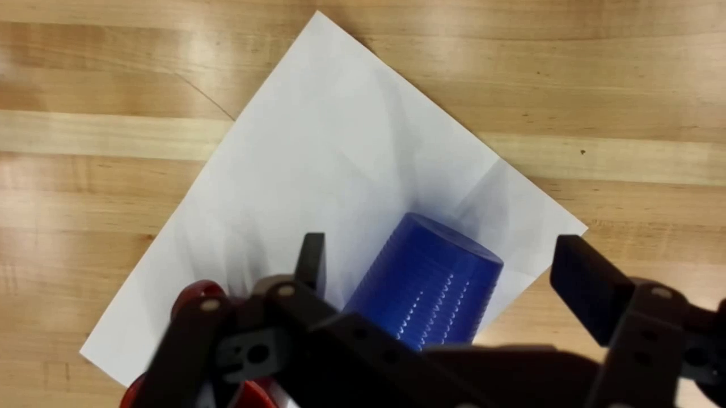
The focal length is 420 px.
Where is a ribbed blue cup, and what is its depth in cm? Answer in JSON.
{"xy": [422, 293], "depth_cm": 20.8}
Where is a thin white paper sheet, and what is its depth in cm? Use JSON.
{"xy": [341, 154], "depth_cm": 26.5}
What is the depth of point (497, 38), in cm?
24.4
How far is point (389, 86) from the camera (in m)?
0.253
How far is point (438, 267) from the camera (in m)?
0.210
